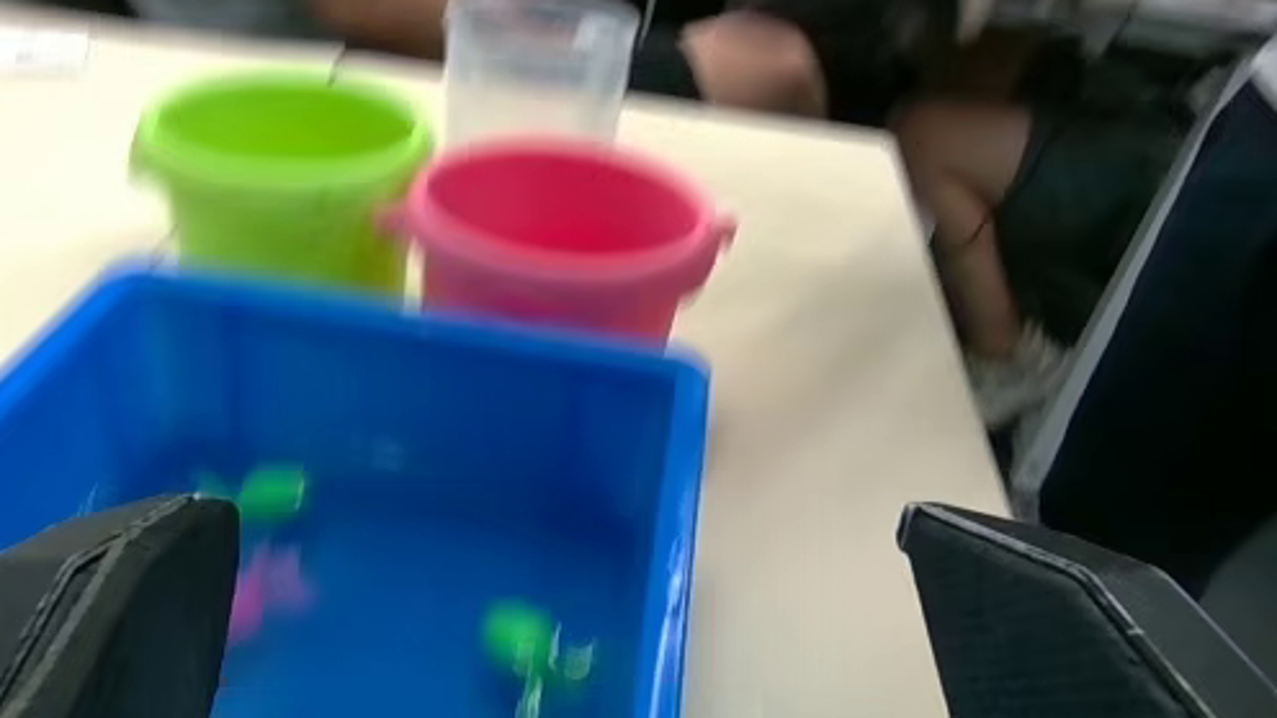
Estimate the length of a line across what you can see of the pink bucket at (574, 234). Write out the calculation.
True span ≈ 12.2 cm
Opposite edges: (393, 208), (717, 256)
Span in the image = √((717 − 393)² + (256 − 208)²) = 328 px
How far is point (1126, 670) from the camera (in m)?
0.067
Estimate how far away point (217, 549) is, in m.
0.095
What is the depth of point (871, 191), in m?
0.714
